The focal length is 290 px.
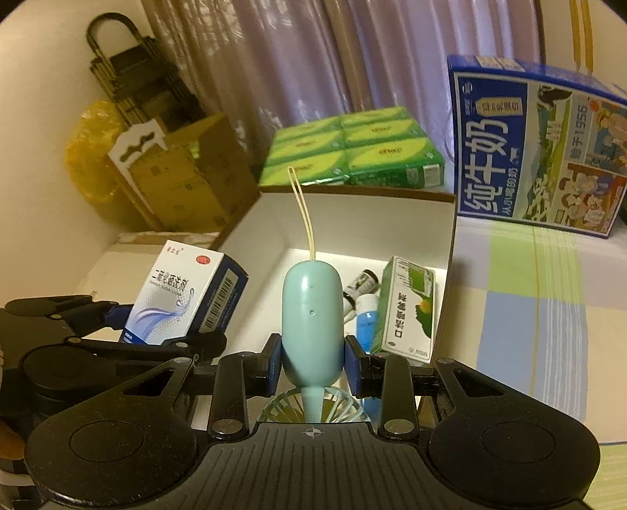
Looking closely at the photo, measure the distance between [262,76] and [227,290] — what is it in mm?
1464

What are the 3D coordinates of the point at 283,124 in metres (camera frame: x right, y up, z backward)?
(-0.159, 0.786, -1.425)

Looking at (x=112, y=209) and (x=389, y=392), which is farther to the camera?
(x=112, y=209)

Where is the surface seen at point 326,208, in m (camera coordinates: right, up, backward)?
(0.016, 0.076, -0.352)

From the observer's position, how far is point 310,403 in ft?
0.378

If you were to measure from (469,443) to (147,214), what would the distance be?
4.516 feet

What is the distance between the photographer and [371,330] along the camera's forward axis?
0.982 ft

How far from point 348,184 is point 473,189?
0.177 meters

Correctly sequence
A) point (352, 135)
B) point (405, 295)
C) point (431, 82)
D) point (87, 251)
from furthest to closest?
point (87, 251) → point (431, 82) → point (352, 135) → point (405, 295)

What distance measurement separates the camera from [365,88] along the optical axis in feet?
3.552

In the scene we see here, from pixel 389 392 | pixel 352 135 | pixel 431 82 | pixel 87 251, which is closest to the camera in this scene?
pixel 389 392

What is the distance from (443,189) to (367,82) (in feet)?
3.267

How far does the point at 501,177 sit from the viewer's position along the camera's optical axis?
317 millimetres

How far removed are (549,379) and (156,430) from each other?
339mm

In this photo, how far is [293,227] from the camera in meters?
0.405

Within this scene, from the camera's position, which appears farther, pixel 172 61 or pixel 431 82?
pixel 172 61

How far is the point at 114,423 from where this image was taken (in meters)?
0.048

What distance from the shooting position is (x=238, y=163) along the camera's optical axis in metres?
1.100

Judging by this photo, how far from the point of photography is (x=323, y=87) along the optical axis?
47.95 inches

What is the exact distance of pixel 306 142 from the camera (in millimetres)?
467

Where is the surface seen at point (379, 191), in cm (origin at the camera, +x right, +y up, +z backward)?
(7.0, 8.5, -30.2)

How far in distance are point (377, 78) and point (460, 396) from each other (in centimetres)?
135.2
